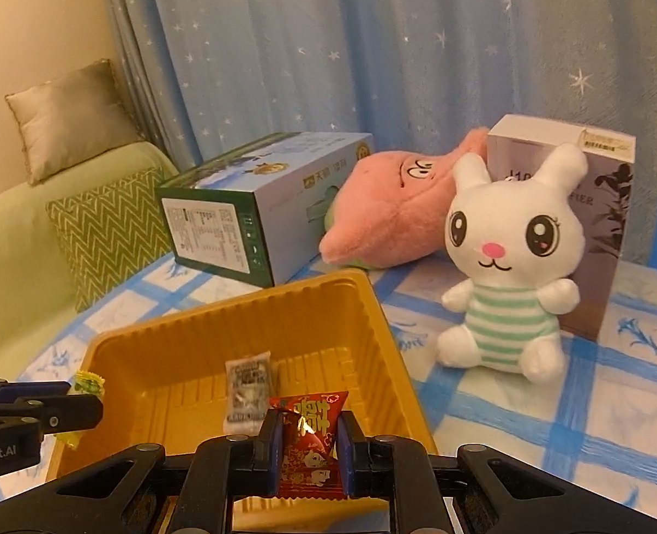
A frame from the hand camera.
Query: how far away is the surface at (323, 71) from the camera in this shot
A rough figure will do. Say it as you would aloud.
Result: Seven hundred twenty millimetres.
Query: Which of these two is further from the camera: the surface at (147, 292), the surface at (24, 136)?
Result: The surface at (24, 136).
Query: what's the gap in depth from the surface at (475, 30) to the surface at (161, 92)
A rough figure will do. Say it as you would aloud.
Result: Seven hundred eleven millimetres.
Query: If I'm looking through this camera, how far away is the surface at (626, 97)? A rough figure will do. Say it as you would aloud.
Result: Three hundred fifty-seven millimetres.
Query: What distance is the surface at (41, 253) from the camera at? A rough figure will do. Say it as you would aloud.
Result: One thousand seventy-seven millimetres.
